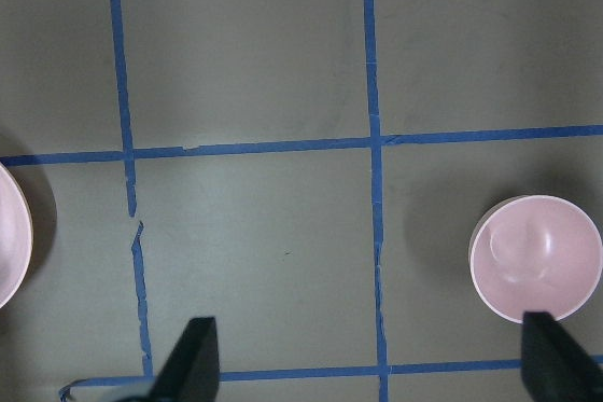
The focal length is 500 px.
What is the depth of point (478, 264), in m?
0.47
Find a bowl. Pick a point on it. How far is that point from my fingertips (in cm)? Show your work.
Where the fingertips would meet: at (366, 326), depth ≈ 16.0 cm
Bowl: at (536, 246), depth ≈ 49.4 cm
Ahead = object depth - fingertip depth = 49.4 - 16.0 = 33.4 cm
Right of the fingertips ≈ 19.3 cm
Down from the fingertips ≈ 4.1 cm
Straight-line distance = √(ahead² + right² + down²) = √(33.4² + 19.3² + 4.1²) = 38.8 cm
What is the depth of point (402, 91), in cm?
48.2
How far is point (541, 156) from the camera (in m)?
0.49
